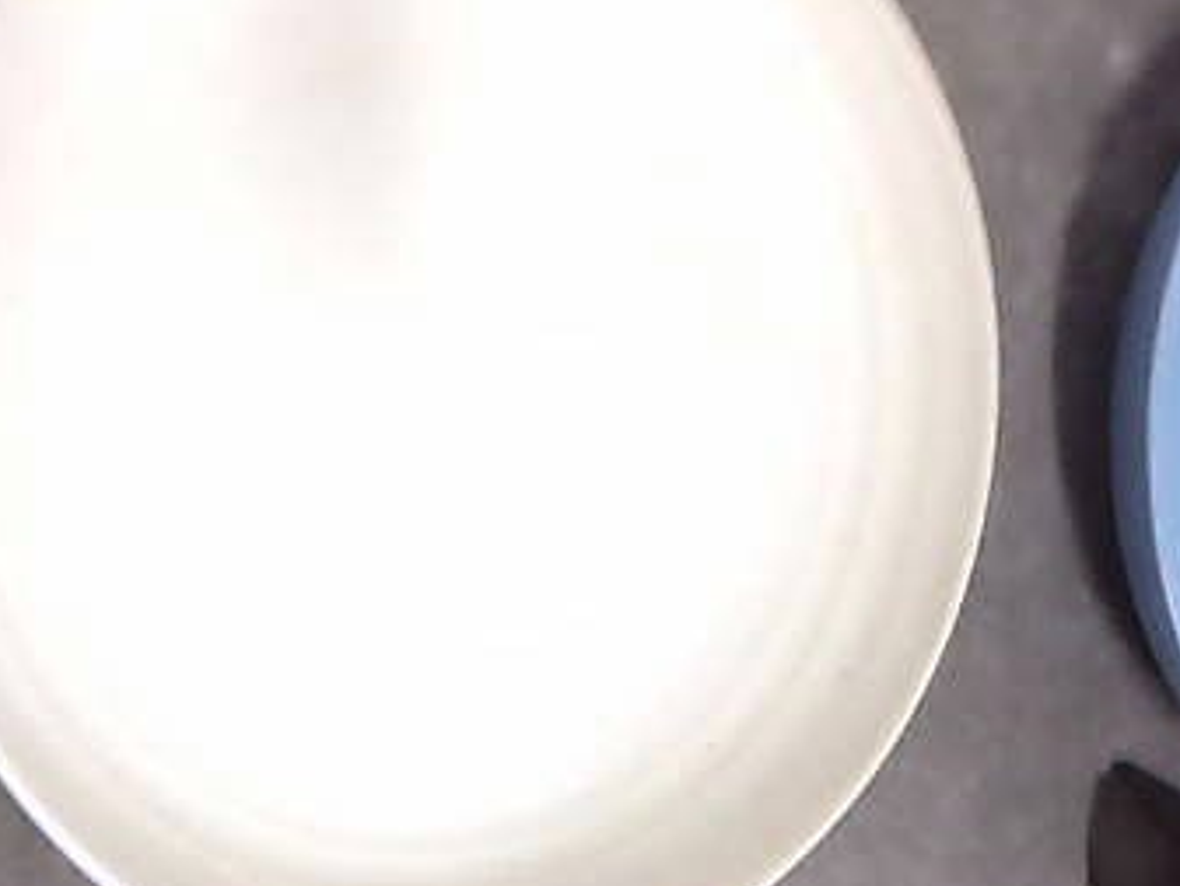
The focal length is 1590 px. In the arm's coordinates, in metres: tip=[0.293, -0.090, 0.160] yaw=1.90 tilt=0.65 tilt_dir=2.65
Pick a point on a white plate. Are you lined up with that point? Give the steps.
White plate: at (439, 327)
Going straight down, the gripper lands at: (90, 686)
Error right in the image ≈ 0.061 m
Error up in the image ≈ 0.059 m
Image right, in the arm's axes = (cos(yaw), sin(yaw)) = (cos(1.90), sin(1.90)) = (-0.323, 0.946)
Image up, in the arm's axes = (-sin(yaw), cos(yaw)) = (-0.946, -0.323)
Move = error right * image right + error up * image up = 0.061 * (-0.323, 0.946) + 0.059 * (-0.946, -0.323) = (-0.076, 0.039) m
Target = tip + move = (0.293, -0.090) + (-0.076, 0.039) = (0.217, -0.051) m
Distance to move = sqrt((-0.076)^2 + 0.039^2) = 0.085 m
Lined up (within 0.02 m)? 0.085 >= 0.02, so no
